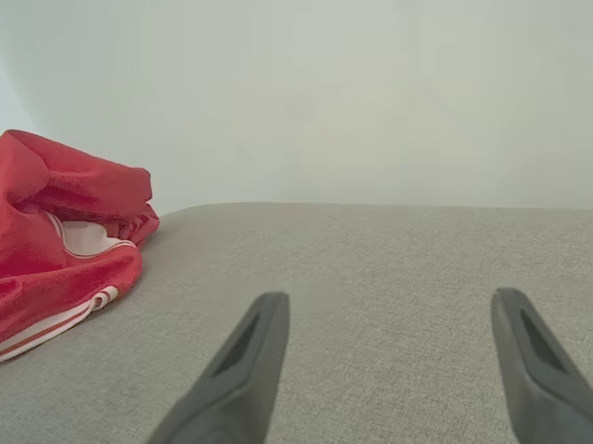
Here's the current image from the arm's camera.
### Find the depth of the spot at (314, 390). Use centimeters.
About 24.7 centimeters.

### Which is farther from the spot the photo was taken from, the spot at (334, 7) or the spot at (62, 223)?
The spot at (334, 7).

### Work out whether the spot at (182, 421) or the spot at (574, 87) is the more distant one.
The spot at (574, 87).

